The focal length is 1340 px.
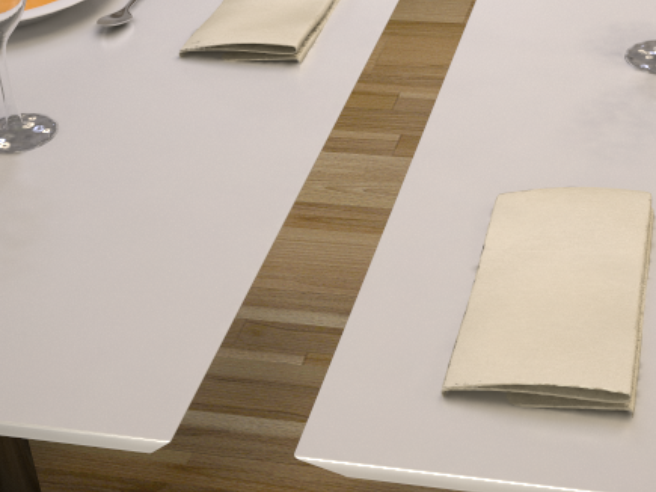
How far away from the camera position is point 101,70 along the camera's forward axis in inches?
59.1

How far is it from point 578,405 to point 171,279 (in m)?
0.37

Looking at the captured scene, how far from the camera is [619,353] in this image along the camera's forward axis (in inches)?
39.1

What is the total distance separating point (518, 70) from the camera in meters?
1.43

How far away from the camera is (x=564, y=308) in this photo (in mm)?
1055

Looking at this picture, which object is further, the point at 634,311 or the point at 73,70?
the point at 73,70

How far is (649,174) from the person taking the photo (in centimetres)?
124

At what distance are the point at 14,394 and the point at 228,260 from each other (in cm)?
22

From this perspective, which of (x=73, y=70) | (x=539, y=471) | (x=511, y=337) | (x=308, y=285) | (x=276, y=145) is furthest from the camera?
(x=308, y=285)

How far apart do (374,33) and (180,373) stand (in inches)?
24.1

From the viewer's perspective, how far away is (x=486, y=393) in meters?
1.00

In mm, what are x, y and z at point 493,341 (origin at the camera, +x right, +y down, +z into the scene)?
(128, 74, 1028)

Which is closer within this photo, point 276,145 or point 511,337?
point 511,337

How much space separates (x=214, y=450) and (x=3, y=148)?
33.6 inches

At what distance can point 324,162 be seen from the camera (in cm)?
278

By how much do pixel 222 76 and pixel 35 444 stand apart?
2.96ft

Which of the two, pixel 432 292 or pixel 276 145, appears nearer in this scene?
pixel 432 292

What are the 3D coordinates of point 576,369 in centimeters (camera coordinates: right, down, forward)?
(18, 9, 98)

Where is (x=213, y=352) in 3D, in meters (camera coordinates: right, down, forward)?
(-0.09, 0.08, 1.07)

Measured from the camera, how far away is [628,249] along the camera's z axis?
1.11 metres

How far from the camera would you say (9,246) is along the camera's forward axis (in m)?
1.22

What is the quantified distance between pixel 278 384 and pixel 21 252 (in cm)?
104

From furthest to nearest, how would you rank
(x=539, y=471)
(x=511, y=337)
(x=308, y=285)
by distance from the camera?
(x=308, y=285), (x=511, y=337), (x=539, y=471)
